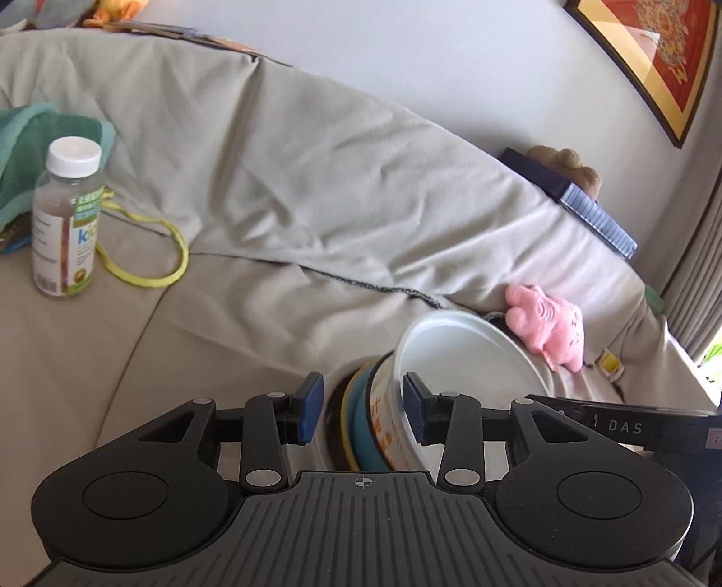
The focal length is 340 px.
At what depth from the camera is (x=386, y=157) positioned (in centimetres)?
48.2

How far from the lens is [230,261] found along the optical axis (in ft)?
1.516

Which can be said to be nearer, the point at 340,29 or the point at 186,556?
the point at 186,556

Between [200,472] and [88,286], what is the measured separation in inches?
14.42

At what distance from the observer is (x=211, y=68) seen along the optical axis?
37.3cm

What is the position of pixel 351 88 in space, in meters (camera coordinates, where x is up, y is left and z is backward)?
(0.311, 0.016, -0.433)

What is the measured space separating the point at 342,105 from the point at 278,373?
1.232ft

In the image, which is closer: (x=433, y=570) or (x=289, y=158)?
(x=433, y=570)

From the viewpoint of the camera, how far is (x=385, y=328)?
458 millimetres

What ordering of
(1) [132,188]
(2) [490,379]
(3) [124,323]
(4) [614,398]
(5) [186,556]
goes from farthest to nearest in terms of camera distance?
(4) [614,398], (1) [132,188], (3) [124,323], (2) [490,379], (5) [186,556]

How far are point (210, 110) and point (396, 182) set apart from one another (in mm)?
307

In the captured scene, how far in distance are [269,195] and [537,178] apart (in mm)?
532

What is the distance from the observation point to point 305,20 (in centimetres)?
51.5

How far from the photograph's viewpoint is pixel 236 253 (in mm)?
475

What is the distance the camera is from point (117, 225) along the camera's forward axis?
39.4 centimetres

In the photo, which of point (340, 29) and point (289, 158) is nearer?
point (289, 158)

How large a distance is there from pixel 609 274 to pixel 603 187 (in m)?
0.337

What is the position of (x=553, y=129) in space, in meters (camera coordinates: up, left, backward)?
(0.448, -0.509, -0.711)

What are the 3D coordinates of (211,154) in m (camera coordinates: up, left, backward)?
(0.217, 0.228, -0.443)

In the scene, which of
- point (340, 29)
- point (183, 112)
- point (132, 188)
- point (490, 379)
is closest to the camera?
point (490, 379)

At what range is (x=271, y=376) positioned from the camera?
1.039 ft

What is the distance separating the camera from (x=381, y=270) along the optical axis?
0.559 meters

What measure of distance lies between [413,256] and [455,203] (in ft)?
0.383
